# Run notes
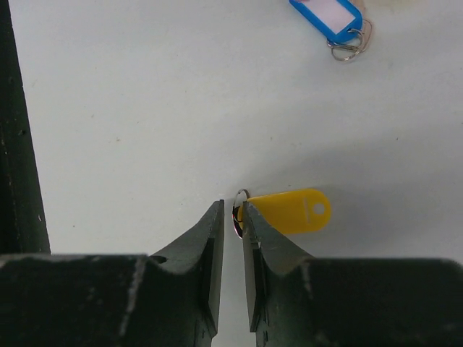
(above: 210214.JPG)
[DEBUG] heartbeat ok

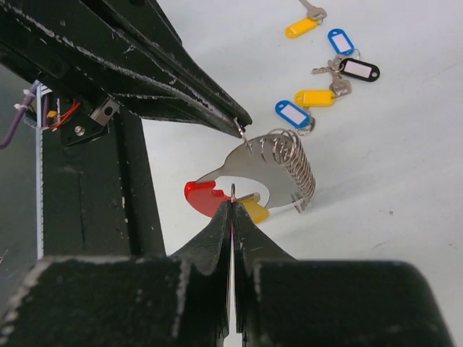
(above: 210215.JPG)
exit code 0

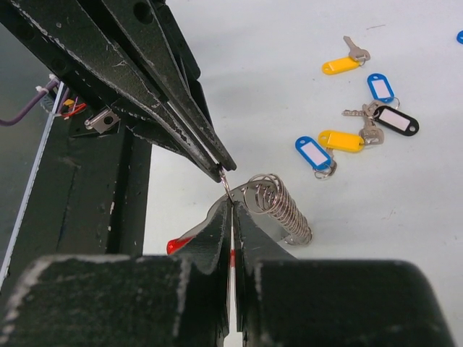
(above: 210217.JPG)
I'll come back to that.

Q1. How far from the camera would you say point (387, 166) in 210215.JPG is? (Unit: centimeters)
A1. Around 30.4 cm.

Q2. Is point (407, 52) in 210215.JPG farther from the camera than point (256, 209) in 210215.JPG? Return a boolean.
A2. True

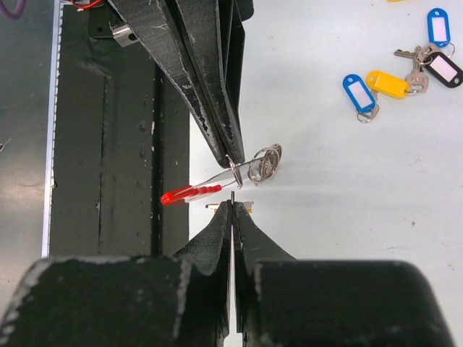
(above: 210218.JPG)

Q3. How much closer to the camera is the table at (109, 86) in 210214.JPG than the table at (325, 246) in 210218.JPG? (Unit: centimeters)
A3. 13.5 cm.

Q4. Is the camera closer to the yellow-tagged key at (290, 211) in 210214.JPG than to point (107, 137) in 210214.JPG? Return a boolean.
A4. True

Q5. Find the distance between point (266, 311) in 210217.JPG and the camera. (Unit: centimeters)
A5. Around 3.2 cm.

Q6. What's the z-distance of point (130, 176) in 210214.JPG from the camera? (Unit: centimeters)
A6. Around 16.9 cm.

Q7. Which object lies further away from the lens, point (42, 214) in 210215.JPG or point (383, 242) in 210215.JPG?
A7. Point (42, 214) in 210215.JPG.

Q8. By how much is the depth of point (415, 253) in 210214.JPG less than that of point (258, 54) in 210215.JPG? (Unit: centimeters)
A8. 24.2 cm.

